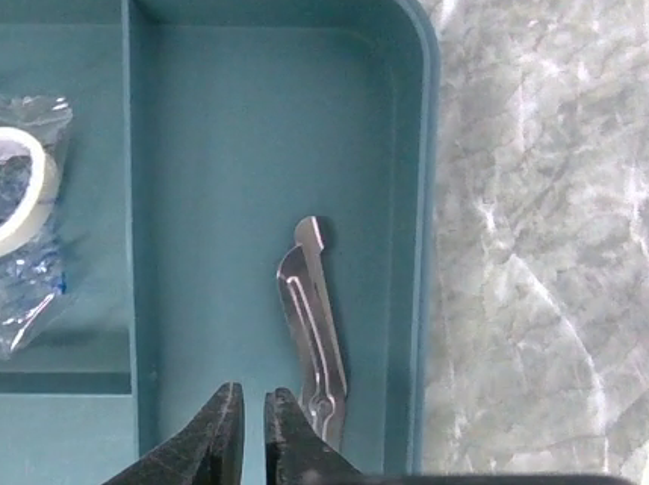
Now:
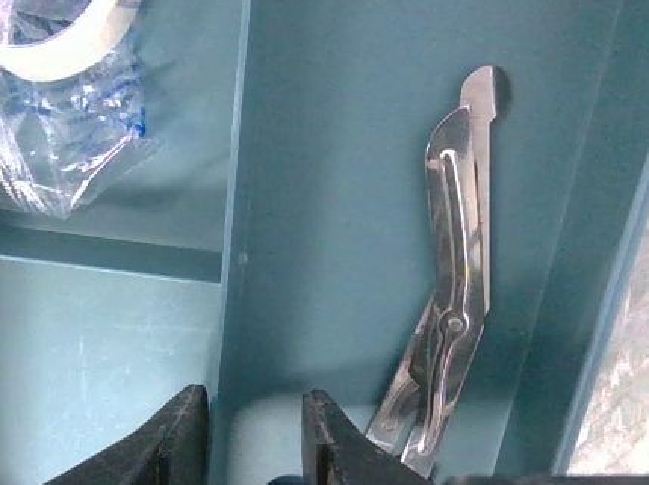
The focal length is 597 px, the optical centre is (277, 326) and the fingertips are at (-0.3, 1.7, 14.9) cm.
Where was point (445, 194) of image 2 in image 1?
[297, 308]
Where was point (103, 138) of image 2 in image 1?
[34, 296]
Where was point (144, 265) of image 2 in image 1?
[72, 388]
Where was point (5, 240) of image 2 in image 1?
out of view
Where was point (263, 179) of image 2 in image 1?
[159, 313]
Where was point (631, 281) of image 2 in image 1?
[450, 354]
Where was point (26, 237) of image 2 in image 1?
out of view
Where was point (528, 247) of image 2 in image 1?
[367, 338]
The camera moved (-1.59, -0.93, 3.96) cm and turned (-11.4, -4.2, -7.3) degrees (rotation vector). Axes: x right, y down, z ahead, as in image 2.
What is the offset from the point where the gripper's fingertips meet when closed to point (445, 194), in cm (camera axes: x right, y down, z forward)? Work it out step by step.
Same point in image 1: (297, 308)
Lens distortion: small
Corrected for the turn = (297, 308) rotated by (11.4, 4.2, 7.3) degrees = (352, 192)
Shift in x = 352 − 445 = -93 px
Pixels from centre = 352 − 277 = 75 px
Depth = (focal length × move right − pixels from centre × move ahead) / shift = (597 × (-1.59) − 75 × 3.96) / (-93) = (-949.23 − 297) / (-93) = -1246.23 / (-93) = 13.4 cm
Right of the camera = (x − centre x) × depth / focal length = (445 − 277) × 13.4 / 597 = 3.8 cm
Down from the camera = (y − centre y) × depth / focal length = (194 − 326) × 13.4 / 597 = -3.0 cm
From the fingertips = (right, down, depth) − fingertips = (3.8, -3.0, 13.4) − (-0.3, 1.7, 14.9) = (4.1, -4.7, -1.5) cm
Between the fingers? no
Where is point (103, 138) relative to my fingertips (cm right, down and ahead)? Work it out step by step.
Same point in image 1: (34, 296)
Lens distortion: small, but there's too little parallax to triangulate reliably
Estimated depth ≈ 13.0 cm
Right of the camera = (x − centre x) × depth / focal length = (103 − 277) × 13.0 / 597 = -3.8 cm
Down from the camera = (y − centre y) × depth / focal length = (138 − 326) × 13.0 / 597 = -4.1 cm
From the fingertips = (right, down, depth) − fingertips = (-3.8, -4.1, 13.0) − (-0.3, 1.7, 14.9) = (-3.5, -5.8, -1.9) cm
Between the fingers? no
